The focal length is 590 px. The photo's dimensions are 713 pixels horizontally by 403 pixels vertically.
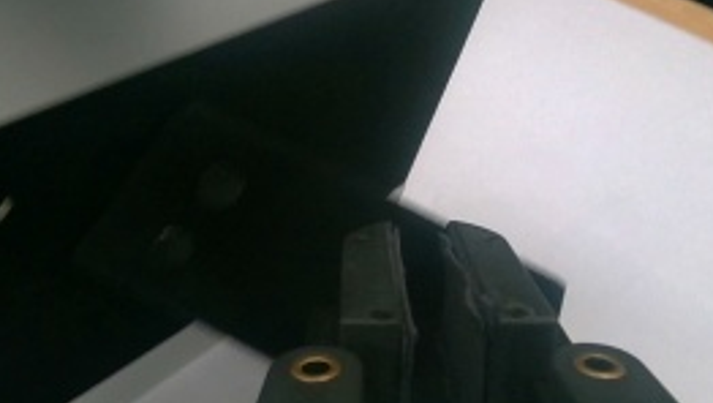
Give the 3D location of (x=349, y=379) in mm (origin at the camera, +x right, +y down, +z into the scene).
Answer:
(-1, 20, 66)

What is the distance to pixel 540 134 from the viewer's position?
0.289 metres

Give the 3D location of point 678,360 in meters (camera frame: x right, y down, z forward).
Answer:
(0.113, 0.056, 0.201)

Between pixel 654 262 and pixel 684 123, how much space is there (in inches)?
4.11

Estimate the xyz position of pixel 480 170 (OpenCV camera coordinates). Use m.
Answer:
(0.056, -0.014, 0.267)

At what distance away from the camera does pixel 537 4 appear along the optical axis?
1.266 feet

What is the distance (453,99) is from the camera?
30.7cm

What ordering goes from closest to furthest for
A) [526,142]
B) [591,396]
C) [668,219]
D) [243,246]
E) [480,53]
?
[591,396], [243,246], [668,219], [526,142], [480,53]

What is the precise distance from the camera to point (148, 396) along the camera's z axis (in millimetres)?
184

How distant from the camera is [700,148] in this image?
0.285 metres

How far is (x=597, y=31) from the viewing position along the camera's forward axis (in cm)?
36.4

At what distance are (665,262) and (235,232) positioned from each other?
0.185 meters

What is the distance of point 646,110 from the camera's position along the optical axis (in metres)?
0.307

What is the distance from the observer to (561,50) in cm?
34.7

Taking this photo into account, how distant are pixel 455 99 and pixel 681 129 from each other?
0.114 metres

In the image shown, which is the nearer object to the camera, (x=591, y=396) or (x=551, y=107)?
(x=591, y=396)

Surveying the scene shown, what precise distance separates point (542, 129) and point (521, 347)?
0.773 feet

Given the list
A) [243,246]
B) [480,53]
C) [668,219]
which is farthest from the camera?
[480,53]

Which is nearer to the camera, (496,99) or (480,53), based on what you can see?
(496,99)

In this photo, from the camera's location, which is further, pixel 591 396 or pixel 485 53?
pixel 485 53

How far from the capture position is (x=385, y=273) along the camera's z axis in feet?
0.283

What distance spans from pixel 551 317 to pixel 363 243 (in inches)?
1.31

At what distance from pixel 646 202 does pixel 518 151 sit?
0.061m
